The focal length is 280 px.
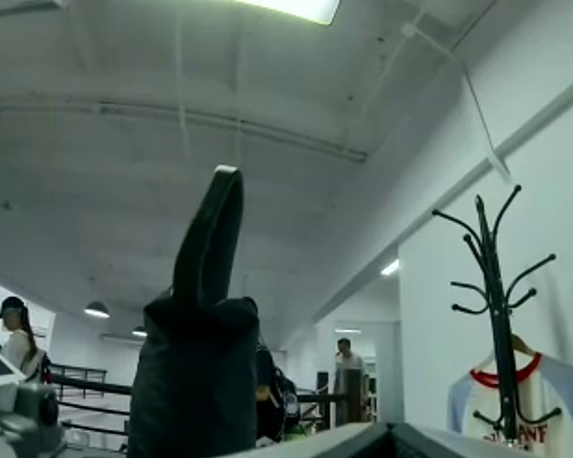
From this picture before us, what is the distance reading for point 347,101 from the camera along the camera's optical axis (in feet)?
8.546

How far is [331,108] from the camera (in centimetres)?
273.2

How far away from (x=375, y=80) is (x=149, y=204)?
3713mm

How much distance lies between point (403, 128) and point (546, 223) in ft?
5.749

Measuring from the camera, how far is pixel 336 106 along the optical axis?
2.695 meters

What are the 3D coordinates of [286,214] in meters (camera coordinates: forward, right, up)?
(4.579, -0.004, 0.234)

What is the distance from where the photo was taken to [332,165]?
11.418 ft

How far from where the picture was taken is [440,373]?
1202 mm

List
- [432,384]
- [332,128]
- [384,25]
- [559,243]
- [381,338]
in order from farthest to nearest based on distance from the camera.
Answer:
1. [381,338]
2. [332,128]
3. [384,25]
4. [432,384]
5. [559,243]

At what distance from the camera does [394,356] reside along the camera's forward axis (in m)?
4.813

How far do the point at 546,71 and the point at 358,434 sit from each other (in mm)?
1521

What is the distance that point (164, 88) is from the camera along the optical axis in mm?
2830

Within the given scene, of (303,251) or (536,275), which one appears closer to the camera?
(536,275)

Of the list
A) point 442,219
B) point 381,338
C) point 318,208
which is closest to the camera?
point 442,219

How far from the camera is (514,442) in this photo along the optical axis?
0.432m

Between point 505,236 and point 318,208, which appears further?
point 318,208

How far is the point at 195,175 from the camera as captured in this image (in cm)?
387.5

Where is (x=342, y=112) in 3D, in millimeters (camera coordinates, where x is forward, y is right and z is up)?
(2723, 490, 1166)

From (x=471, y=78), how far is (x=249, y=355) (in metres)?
1.949

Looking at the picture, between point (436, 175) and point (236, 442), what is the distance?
1844 mm

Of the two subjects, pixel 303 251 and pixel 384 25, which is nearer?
pixel 384 25

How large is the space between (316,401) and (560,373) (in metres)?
2.576

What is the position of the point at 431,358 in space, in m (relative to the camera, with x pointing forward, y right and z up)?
(1.326, 0.788, -0.742)
